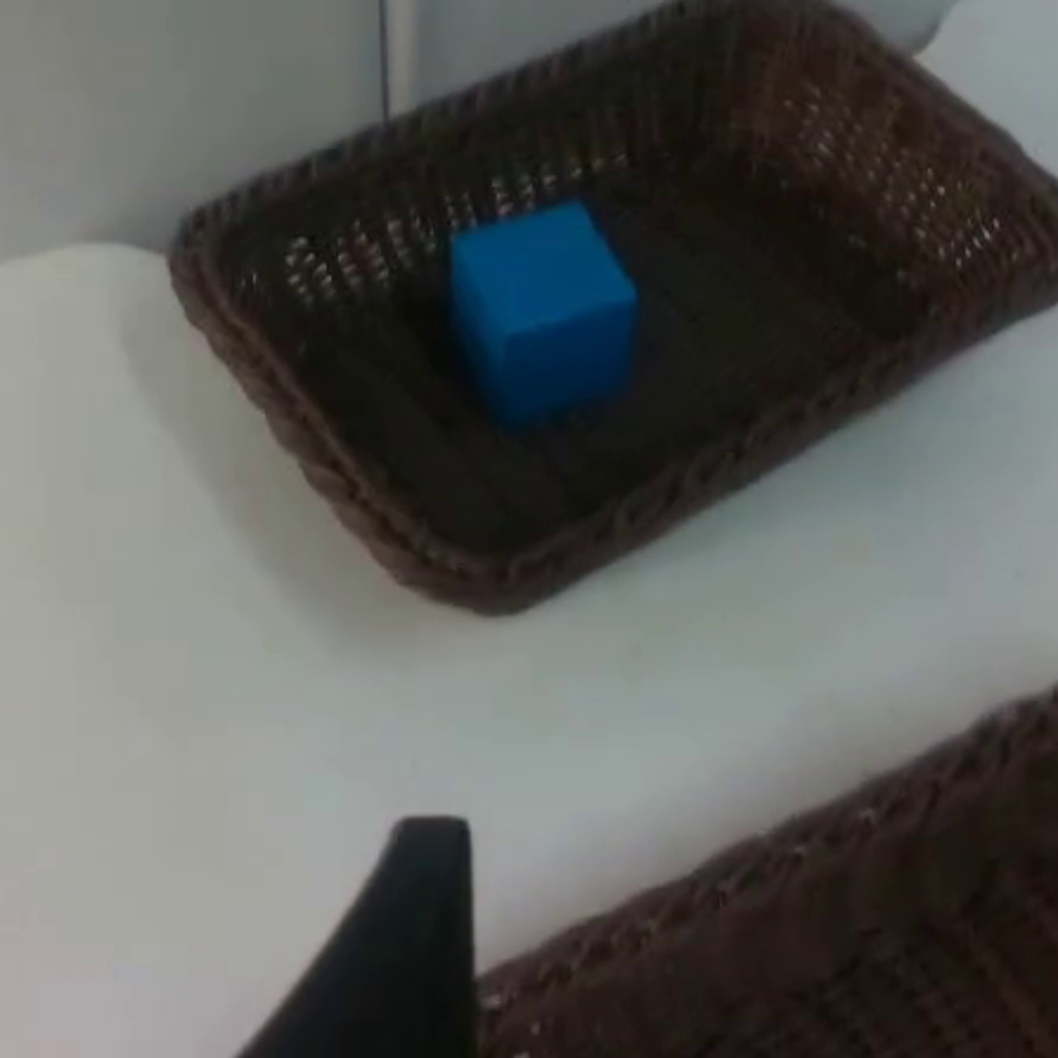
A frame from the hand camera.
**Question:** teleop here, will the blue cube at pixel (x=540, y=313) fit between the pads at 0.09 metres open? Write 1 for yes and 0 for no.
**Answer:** 1

